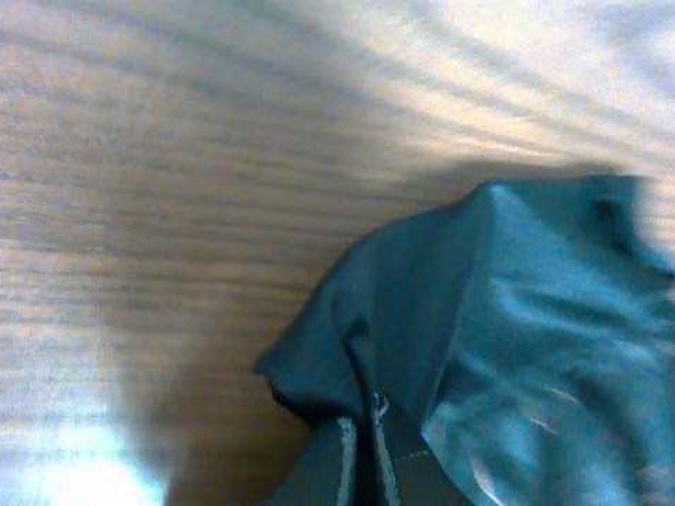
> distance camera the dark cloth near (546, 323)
16.3 centimetres
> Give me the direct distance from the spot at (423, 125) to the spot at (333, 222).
4.8 centimetres
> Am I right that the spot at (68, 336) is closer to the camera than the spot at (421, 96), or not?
Yep
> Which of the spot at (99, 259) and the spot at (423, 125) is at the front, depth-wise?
The spot at (99, 259)
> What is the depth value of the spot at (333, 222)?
15.0 centimetres
